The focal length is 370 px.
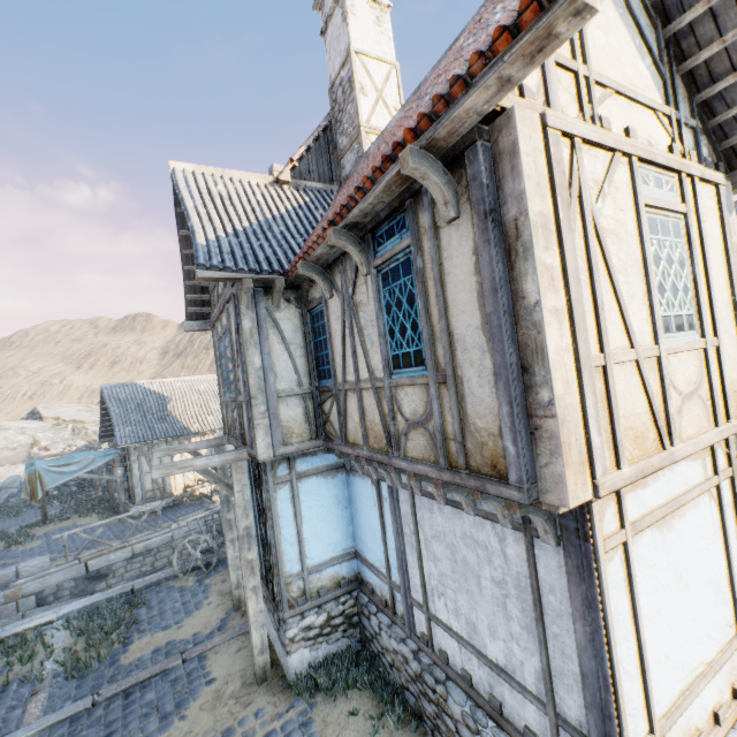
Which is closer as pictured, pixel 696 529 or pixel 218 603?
pixel 696 529

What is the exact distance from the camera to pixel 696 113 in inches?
177

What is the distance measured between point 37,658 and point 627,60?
1432 cm

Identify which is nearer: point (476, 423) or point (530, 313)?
point (530, 313)

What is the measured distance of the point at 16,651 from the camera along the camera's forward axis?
27.1 feet

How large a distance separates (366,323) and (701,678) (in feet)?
16.8

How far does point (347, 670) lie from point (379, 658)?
594 mm

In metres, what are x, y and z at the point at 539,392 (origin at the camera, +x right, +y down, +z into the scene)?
(1.30, 0.18, 2.79)

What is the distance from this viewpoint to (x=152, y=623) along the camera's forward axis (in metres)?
8.71

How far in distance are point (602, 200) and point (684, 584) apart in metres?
3.87

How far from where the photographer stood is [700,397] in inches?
150

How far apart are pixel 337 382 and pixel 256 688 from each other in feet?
18.3

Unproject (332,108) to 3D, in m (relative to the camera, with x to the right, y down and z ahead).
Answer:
(-0.91, -6.52, 9.25)

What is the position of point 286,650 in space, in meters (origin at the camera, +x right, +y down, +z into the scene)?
(-1.44, 4.94, 6.46)

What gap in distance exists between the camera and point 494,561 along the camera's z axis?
4.07 metres

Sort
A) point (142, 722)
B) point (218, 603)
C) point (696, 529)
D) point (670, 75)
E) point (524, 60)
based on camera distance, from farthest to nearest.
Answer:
point (218, 603) > point (142, 722) > point (670, 75) > point (696, 529) > point (524, 60)

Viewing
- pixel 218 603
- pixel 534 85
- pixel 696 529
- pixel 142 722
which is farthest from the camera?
pixel 218 603

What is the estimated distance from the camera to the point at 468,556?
4.44m

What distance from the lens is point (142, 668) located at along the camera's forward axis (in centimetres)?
727

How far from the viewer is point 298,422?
6441mm

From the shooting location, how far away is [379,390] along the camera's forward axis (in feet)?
15.5

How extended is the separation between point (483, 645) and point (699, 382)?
3802mm
